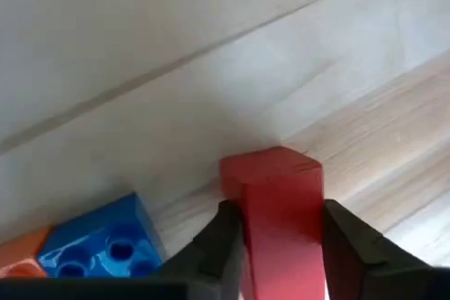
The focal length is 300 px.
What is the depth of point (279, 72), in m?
0.113
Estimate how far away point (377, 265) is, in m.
0.063
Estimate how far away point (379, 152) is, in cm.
13.9
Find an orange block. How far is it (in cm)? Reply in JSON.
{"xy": [8, 261], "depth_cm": 9.0}
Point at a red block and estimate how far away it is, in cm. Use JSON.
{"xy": [270, 177], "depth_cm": 9.2}
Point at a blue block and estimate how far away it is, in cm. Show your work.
Position in the image: (100, 246)
Endpoints: (48, 273), (145, 231)
Size in the image = sqrt((145 - 48)^2 + (273 - 231)^2) = 106 px
Physical size: about 3.1 cm
Depth = focal length * physical size / size in the image = 300 * 3.1 / 106 = 8.8 cm
